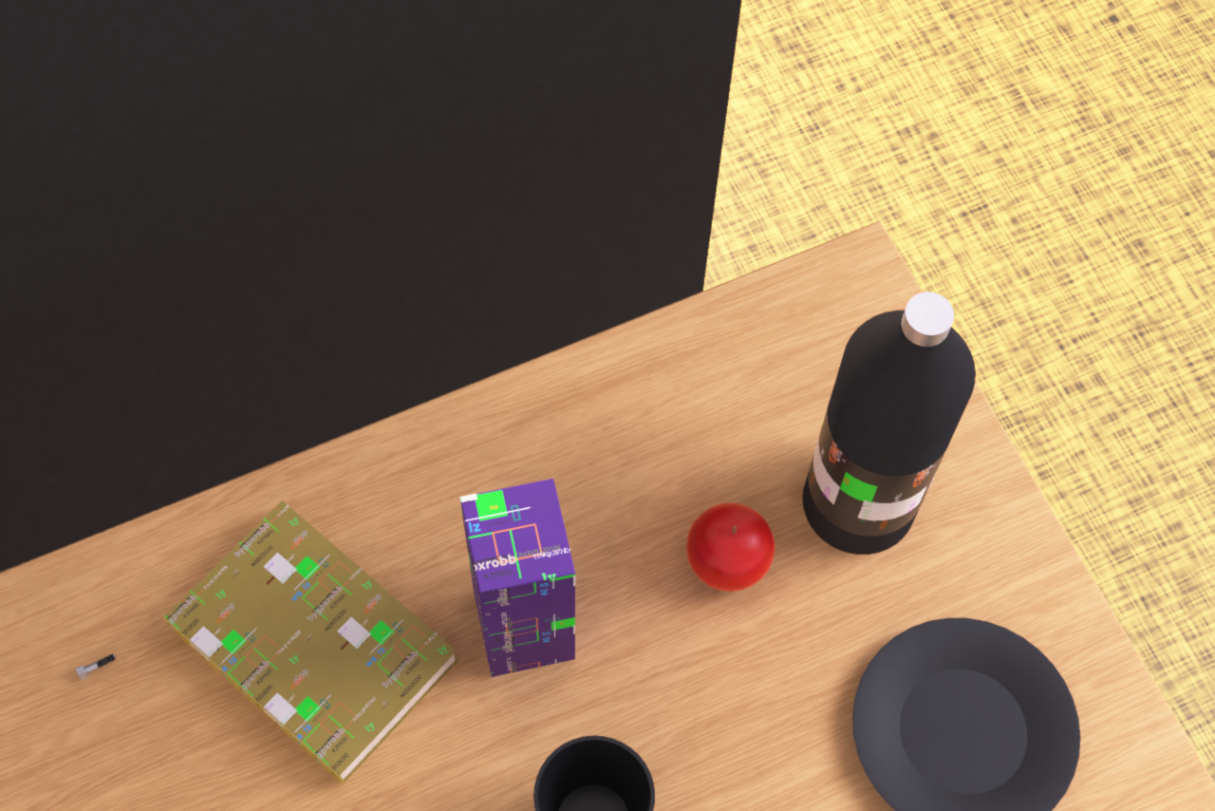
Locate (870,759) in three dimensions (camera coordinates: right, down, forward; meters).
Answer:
(0.189, 0.254, 1.331)

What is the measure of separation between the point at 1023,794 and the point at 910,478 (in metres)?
0.249

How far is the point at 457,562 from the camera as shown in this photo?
140.3cm

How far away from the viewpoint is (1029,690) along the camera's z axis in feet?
4.458

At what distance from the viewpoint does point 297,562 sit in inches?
54.13

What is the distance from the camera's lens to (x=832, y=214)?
2324mm

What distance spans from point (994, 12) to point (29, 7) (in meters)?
1.503

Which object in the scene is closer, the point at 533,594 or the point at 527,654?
the point at 533,594

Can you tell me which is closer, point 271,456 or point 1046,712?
point 1046,712

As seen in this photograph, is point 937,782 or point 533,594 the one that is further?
point 937,782

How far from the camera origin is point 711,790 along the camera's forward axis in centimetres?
133.4

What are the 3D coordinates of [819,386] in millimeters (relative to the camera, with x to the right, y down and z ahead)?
(168, -15, 1470)

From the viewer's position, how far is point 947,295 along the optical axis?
89.70 inches

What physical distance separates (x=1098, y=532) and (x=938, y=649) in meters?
0.846

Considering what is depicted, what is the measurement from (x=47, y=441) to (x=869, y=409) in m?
0.947

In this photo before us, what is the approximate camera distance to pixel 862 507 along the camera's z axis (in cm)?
132.9

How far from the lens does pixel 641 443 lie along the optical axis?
4.748ft
